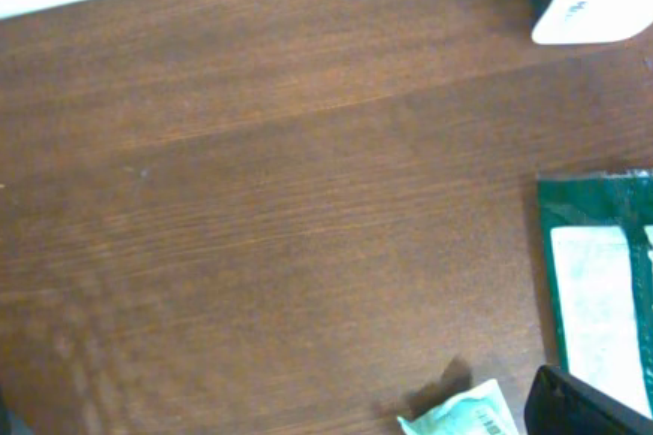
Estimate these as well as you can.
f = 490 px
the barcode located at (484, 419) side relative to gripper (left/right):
right
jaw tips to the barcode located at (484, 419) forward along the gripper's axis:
18.2 centimetres
